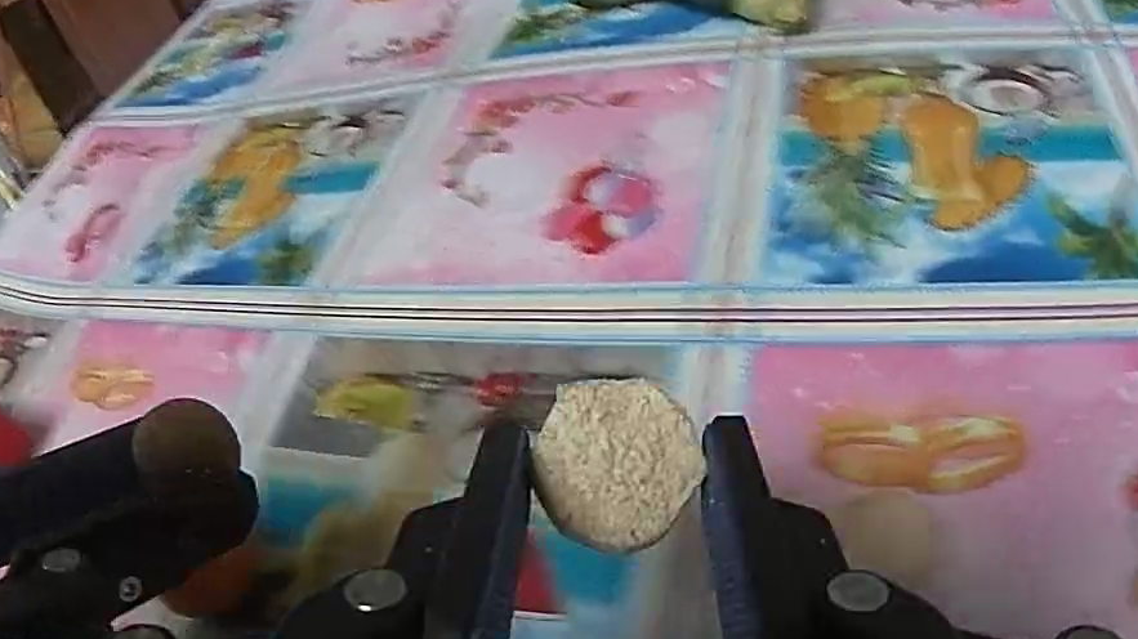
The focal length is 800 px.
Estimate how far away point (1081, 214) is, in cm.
21.7
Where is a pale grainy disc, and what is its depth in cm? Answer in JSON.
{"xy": [615, 450], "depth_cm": 11.6}
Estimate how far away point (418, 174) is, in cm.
32.0
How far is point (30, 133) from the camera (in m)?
1.787
